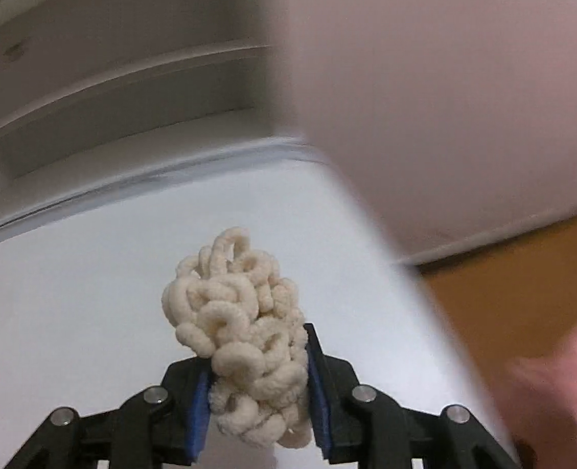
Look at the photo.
**Question:** How far off is point [278, 364] from whoever took this picture? Measure in inches.
**Answer:** 3.1 inches

**Question:** Kindly provide the distance between point [284, 425] and point [465, 430]. Measure in inches.
**Answer:** 2.0 inches

**Question:** For this image, determine the depth of point [416, 96]. Measure in inches.
**Answer:** 23.9 inches

**Question:** Which of point [284, 425] and point [509, 295] is the camera farther from?
**Answer:** point [509, 295]

